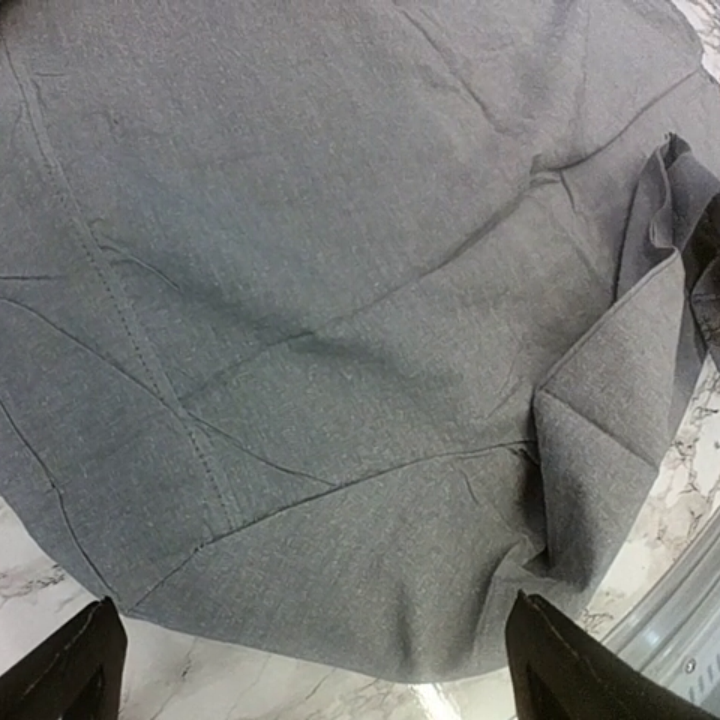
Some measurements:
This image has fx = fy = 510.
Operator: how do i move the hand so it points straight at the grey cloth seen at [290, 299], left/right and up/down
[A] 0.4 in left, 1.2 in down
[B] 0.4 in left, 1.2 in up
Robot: B
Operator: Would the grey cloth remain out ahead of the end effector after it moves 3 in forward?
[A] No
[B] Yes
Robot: B
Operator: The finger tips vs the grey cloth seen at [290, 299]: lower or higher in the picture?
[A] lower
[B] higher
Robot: A
